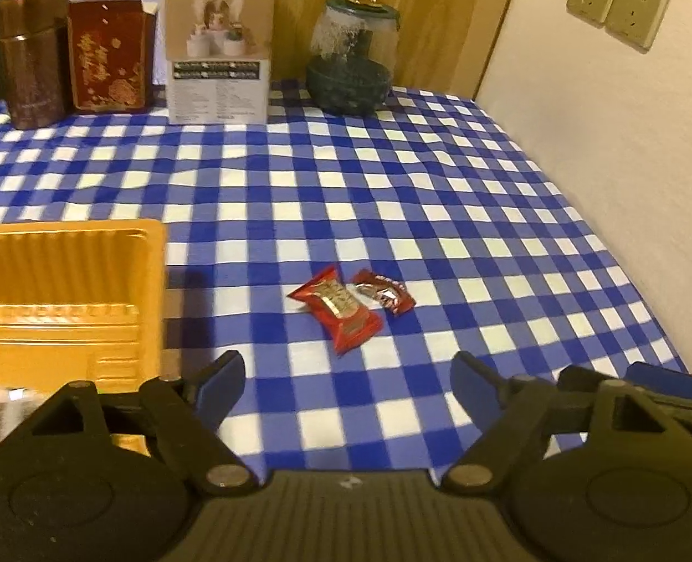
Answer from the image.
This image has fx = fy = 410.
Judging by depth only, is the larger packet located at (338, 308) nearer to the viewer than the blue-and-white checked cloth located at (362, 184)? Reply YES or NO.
YES

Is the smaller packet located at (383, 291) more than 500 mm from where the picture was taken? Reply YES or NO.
NO

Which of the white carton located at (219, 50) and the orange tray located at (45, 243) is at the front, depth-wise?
The orange tray

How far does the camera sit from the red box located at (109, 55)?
409 mm

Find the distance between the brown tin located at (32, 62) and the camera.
361 mm

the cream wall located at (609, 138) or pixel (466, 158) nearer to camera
The cream wall located at (609, 138)

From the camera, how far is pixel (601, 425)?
69 mm

